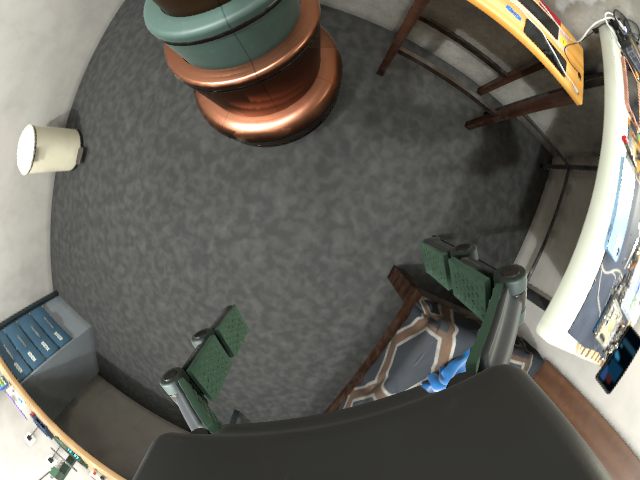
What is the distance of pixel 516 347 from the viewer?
0.57 meters

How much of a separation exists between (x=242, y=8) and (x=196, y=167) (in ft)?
2.48

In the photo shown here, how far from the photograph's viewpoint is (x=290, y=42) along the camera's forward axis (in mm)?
375

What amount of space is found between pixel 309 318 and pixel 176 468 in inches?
41.20

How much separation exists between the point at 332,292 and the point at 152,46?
148.8 centimetres

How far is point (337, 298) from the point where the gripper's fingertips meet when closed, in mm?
872

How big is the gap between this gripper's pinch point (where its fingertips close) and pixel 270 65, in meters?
0.45

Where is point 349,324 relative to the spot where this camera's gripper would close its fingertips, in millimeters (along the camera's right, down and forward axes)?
(125, 341, 874)

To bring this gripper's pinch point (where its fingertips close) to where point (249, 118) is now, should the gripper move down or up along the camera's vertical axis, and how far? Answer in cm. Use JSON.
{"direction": "up", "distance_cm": 40.4}

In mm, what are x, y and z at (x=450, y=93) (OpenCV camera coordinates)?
(551, -618, 800)

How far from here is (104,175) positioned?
877 millimetres

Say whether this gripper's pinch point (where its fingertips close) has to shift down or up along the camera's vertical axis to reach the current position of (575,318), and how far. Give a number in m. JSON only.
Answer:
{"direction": "down", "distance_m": 0.088}

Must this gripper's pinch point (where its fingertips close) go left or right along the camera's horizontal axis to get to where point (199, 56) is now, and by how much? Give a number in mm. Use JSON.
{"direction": "left", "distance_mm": 230}

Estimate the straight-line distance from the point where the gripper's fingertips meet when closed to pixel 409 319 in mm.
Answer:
591

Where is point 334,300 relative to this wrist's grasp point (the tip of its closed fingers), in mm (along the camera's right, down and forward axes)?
(55, 221, 845)

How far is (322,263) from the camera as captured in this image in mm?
973

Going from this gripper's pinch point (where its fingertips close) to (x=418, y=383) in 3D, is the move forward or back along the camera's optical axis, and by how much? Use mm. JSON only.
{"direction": "forward", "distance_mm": 384}

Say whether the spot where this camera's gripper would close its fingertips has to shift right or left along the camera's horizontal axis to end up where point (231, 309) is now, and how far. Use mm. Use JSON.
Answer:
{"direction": "left", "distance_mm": 70}

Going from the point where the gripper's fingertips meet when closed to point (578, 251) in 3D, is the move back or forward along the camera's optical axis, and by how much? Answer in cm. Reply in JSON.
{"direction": "forward", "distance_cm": 5.1}

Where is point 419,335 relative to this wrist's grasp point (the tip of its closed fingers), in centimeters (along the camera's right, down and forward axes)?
(25.3, 21.4, 40.3)
